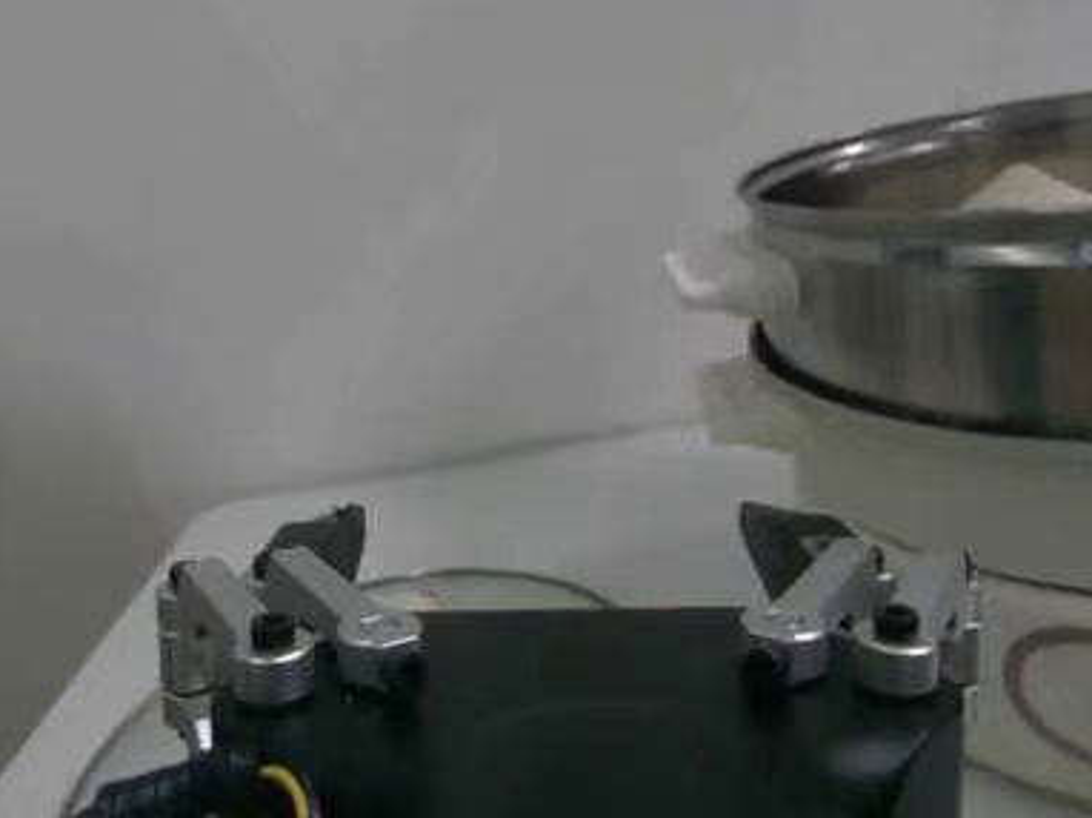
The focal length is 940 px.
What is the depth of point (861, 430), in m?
0.341
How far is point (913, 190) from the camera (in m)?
0.505
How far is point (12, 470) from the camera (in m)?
0.767
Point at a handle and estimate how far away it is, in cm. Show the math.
Pixel: (730, 276)
Edge pixels: (675, 291), (793, 267)
Apparent size = √((793 - 675)² + (291 - 267)²) = 120 px
Physical size ≈ 4.7 cm
Distance from the camera = focal length × physical size / apparent size = 940 × 4.7 / 120 = 36.8 cm
